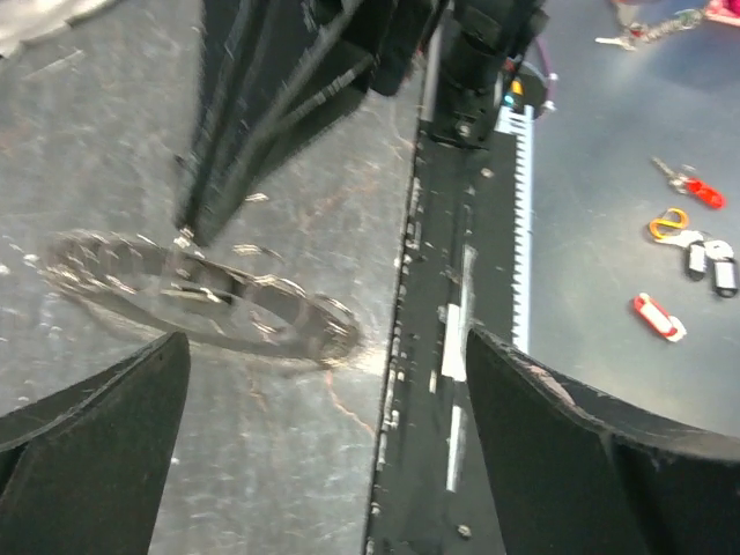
What is the true 3D distance from the spot at pixel (466, 197) to the spot at pixel (665, 68)?

361 mm

Which is the closer of the two, the spot at pixel (665, 68) or the spot at pixel (693, 421)?

the spot at pixel (693, 421)

Tell me the distance from the viewpoint to the spot at pixel (737, 310).

548 mm

